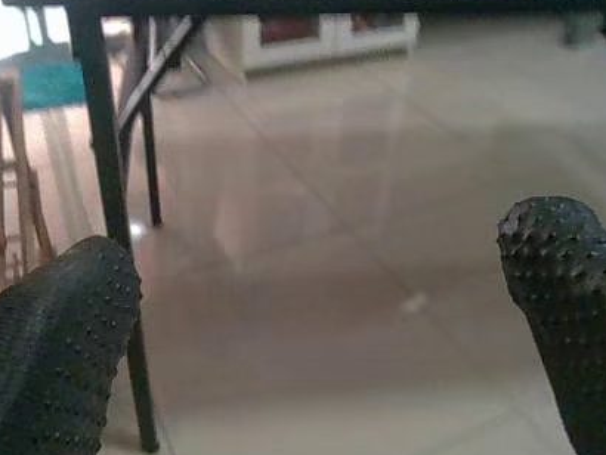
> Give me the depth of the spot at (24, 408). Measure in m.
0.062 metres
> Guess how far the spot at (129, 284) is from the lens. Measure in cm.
9.6 centimetres
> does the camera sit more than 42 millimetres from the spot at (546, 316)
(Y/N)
Y
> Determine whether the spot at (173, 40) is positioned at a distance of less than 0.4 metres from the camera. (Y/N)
N
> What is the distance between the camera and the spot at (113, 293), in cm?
8.8 centimetres
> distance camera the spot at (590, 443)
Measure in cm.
7.6 centimetres
